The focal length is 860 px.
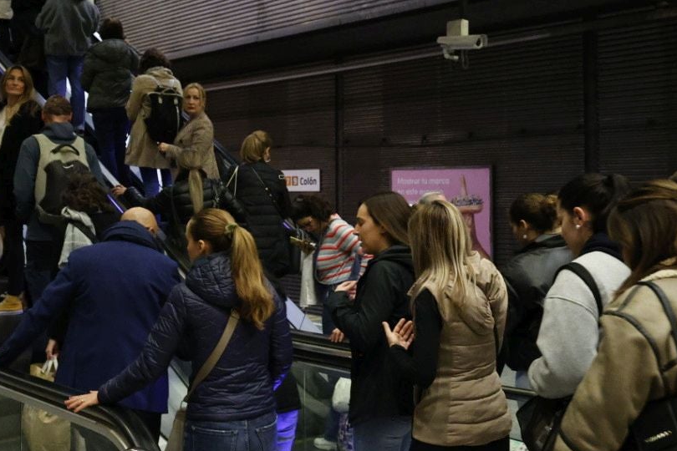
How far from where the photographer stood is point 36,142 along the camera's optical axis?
4669 mm

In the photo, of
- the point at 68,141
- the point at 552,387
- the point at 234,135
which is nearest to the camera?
the point at 552,387

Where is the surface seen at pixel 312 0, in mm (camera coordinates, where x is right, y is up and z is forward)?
(-318, 2703, 10125)

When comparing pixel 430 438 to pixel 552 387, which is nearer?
pixel 552 387

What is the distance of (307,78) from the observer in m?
10.8

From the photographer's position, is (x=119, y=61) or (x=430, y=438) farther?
(x=119, y=61)

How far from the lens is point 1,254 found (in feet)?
16.5

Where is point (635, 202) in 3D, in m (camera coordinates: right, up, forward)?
(0.71, 0.06, 2.08)

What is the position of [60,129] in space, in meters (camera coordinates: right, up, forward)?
(-1.58, 0.54, 4.76)

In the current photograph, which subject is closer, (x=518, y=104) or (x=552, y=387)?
(x=552, y=387)

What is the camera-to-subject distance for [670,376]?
6.00 ft

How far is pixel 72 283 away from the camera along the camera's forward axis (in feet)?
10.8

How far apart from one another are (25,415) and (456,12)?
6233 mm

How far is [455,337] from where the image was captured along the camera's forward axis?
2851 mm

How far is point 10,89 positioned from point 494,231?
531 cm

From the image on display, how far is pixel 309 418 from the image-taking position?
4180mm

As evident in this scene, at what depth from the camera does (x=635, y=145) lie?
309 inches

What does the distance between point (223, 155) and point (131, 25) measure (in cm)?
708

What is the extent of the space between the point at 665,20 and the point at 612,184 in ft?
17.6

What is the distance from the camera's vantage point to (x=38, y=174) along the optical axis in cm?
465

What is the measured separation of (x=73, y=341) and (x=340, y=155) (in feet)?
23.9

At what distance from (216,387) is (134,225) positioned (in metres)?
0.81

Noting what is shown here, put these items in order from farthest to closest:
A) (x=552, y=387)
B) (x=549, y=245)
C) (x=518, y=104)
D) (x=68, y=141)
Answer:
1. (x=518, y=104)
2. (x=68, y=141)
3. (x=549, y=245)
4. (x=552, y=387)
